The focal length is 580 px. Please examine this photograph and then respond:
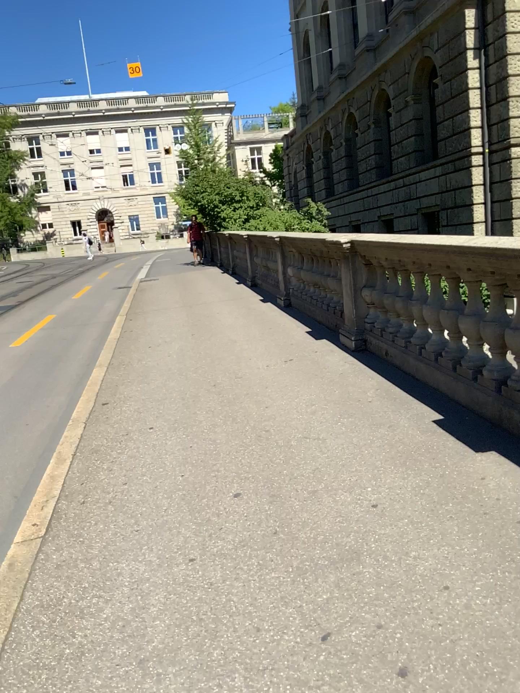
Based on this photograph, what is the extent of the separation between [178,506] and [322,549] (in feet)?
2.82

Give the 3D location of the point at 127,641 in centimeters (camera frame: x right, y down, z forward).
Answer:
(-47, 104, 203)

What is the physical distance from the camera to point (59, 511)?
3029 mm

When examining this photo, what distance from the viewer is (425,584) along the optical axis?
2.11 metres

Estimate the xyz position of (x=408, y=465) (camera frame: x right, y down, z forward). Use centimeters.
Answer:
(78, 64, 302)

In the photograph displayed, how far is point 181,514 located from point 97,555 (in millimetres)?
448

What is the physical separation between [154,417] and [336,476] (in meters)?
1.78

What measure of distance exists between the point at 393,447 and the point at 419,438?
0.18m

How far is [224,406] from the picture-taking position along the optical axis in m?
4.41

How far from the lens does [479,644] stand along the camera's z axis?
5.92 ft

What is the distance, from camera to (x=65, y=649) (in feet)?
6.63

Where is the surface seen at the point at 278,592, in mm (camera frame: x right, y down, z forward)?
(68, 942, 2186)

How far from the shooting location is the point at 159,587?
2312mm

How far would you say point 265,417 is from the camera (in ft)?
13.4

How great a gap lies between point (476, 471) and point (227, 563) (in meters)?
1.31

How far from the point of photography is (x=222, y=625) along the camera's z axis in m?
2.05

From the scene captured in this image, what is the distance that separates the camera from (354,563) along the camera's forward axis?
230cm
